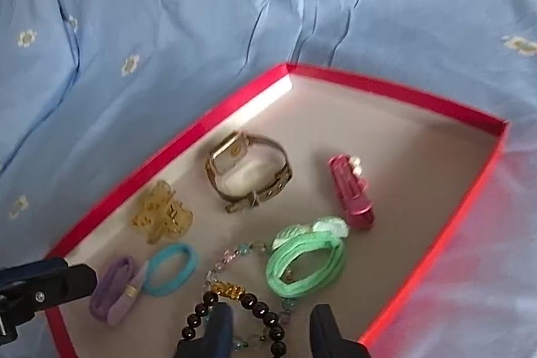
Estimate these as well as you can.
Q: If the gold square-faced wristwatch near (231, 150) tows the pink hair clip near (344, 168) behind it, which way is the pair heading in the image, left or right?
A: Left.
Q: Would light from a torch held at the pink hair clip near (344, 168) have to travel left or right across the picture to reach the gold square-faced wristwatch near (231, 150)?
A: Left.
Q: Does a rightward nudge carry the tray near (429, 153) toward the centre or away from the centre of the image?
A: Away from the centre.
